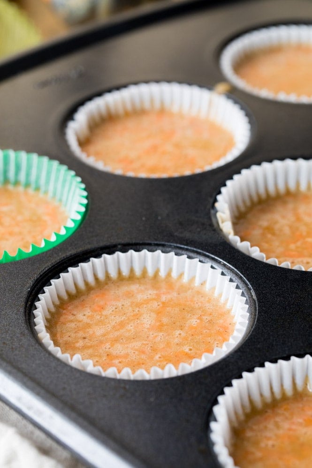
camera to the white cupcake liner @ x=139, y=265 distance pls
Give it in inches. 12.9 in.
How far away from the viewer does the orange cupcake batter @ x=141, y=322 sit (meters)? 0.312 m.
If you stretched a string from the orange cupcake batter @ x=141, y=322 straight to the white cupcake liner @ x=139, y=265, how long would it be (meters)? 0.024 m.
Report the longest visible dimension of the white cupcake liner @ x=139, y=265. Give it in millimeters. 69 mm.
